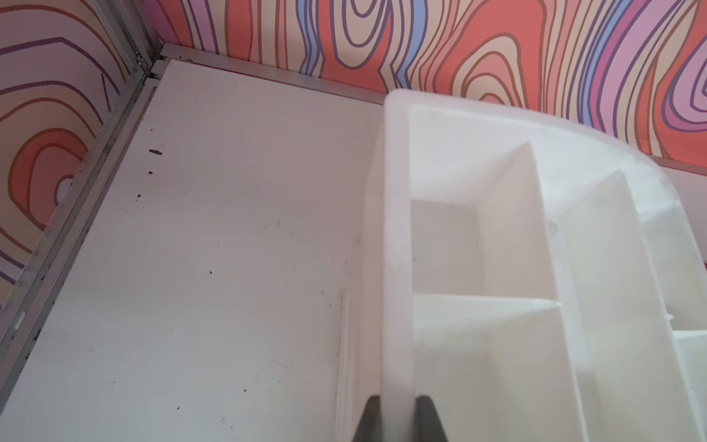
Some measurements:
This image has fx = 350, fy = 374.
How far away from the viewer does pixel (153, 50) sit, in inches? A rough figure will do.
Approximately 19 in.

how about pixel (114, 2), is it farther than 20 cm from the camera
Yes.

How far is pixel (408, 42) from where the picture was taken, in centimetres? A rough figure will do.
Approximately 43 cm.

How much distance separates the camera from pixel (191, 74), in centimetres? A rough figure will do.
Approximately 46 cm.

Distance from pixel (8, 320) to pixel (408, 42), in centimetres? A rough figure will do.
Approximately 50 cm.

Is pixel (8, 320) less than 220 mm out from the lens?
No.

